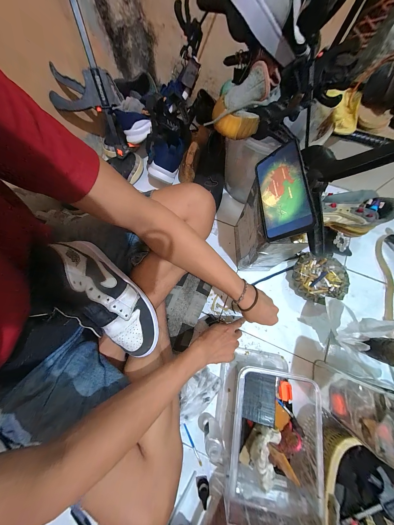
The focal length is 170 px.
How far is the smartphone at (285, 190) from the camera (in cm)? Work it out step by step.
Opposite edges: (280, 146), (300, 234)
True size parallel to the image plane ≈ 15.8 cm
Apparent size = √((300 − 280)² + (234 − 146)²) = 90 px
Depth = focal length × true size / apparent size = 170 × 15.8 / 90 = 29.8 cm
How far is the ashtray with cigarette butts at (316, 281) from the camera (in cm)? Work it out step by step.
Opposite edges: (289, 282), (349, 282)
True size parallel to the image plane ≈ 17.8 cm
Apparent size = 349 − 289 = 60 px
Depth = focal length × true size / apparent size = 170 × 17.8 / 60 = 50.4 cm
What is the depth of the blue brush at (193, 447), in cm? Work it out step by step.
Opposite edges: (183, 422), (201, 466)
True size parallel to the image plane ≈ 11.5 cm
Apparent size = √((201 − 183)² + (466 − 422)²) = 48 px
Depth = focal length × true size / apparent size = 170 × 11.5 / 48 = 40.7 cm
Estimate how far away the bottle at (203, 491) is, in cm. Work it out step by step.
Opposite edges: (199, 476), (205, 510)
True size parallel to the image plane ≈ 7.9 cm
Apparent size = √((205 − 199)² + (510 − 476)²) = 35 px
Depth = focal length × true size / apparent size = 170 × 7.9 / 35 = 38.4 cm
